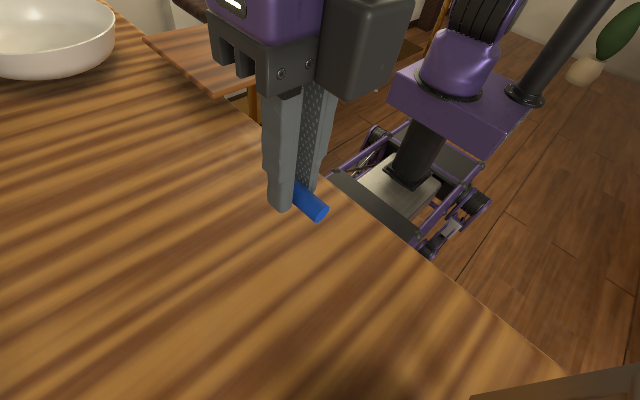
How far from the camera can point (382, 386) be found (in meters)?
0.306

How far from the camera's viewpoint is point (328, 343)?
32.5 centimetres

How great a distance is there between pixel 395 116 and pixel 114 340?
84.95 inches

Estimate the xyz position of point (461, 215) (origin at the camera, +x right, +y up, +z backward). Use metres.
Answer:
(0.793, -0.087, -1.638)

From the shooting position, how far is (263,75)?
110 mm

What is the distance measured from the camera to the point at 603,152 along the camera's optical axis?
2249 mm

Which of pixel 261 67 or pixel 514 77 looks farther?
pixel 514 77

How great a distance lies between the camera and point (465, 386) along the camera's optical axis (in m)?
0.317

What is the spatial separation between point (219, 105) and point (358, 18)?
52.6 cm

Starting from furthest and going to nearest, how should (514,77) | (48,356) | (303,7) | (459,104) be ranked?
(514,77), (459,104), (48,356), (303,7)

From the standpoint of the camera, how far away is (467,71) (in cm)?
57.4

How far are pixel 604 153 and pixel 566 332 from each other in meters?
1.730

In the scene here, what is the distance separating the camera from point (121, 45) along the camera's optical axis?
0.652 metres

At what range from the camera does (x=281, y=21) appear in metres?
0.097

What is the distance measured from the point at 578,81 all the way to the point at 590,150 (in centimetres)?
119.1

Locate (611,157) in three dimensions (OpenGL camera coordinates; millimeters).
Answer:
(2215, 323, -2220)

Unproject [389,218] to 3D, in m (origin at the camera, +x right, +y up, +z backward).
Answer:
(0.193, -0.051, -0.812)

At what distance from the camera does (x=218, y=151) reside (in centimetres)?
48.8

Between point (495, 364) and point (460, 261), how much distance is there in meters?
1.220

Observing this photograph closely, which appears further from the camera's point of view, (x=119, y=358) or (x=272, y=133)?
(x=119, y=358)

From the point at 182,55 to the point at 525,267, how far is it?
170.8 centimetres

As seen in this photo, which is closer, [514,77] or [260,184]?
[260,184]

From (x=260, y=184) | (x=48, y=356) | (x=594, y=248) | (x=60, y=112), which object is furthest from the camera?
(x=594, y=248)
